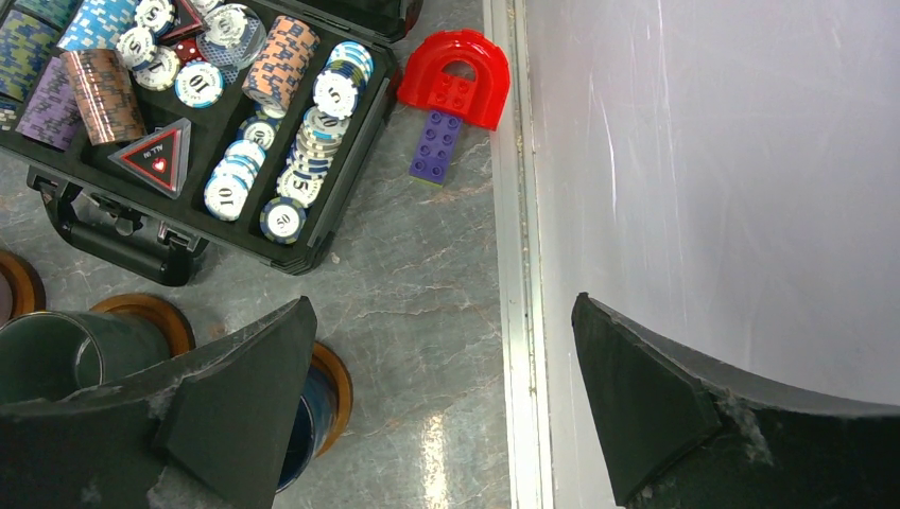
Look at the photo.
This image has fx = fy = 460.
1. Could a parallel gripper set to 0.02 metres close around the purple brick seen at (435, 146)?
nope
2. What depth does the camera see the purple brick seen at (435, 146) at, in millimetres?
415 millimetres
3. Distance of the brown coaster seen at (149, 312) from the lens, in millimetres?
405 millimetres
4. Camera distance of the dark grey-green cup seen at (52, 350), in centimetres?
36.3 centimetres
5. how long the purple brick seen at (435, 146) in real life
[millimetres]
63 millimetres
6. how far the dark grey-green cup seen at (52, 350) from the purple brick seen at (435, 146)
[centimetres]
35.5 centimetres
